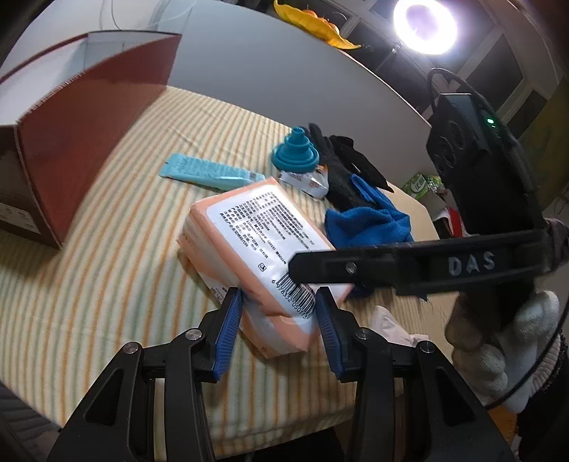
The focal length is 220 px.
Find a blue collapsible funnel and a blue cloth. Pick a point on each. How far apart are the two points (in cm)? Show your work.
Blue collapsible funnel: pixel (297, 156), depth ≈ 25.7 cm
Blue cloth: pixel (358, 226), depth ≈ 23.6 cm
Difference in the image plane ≈ 11.0 cm
Depth difference = 25.7 - 23.6 = 2.1 cm
Distance = √(difference in the image plane² + depth difference²) = √(11.0² + 2.1²) = 11.2 cm
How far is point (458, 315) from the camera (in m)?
0.091
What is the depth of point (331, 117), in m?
0.637
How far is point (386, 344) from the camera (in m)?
0.068
